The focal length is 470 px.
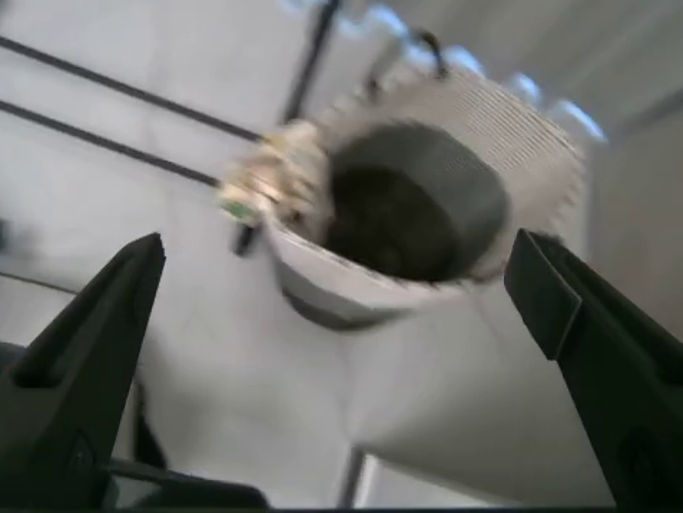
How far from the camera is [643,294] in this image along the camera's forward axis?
114.6 centimetres

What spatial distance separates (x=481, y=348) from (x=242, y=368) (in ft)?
1.89

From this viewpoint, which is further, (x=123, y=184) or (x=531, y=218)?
(x=123, y=184)

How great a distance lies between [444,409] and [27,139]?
3.531 feet

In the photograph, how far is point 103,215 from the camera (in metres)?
0.92

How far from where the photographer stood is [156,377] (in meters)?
0.88

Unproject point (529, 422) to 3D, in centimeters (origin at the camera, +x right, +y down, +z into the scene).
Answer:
(44.5, 39.5, 113.9)

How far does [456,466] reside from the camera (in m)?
1.04

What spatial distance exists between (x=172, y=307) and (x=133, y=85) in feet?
1.71

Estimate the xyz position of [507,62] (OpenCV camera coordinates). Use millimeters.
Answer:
(448, -528, 1287)

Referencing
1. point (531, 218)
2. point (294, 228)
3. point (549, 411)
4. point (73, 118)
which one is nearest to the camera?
point (294, 228)

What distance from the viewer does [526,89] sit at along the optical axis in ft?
4.50

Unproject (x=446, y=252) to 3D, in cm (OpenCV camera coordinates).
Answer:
(22.0, -0.8, 101.2)

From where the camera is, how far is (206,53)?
1.09m

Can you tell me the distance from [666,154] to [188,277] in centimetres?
121.0

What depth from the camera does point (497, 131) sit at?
82.6 centimetres

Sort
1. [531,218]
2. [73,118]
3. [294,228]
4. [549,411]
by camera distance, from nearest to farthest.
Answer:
[294,228] → [531,218] → [73,118] → [549,411]

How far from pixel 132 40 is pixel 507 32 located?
3.052ft

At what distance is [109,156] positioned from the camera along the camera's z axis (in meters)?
0.95

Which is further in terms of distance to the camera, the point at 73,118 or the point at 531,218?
the point at 73,118

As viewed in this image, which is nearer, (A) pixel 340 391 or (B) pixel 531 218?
(B) pixel 531 218

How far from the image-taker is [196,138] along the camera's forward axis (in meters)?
1.03

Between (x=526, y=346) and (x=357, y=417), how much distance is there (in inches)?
18.86
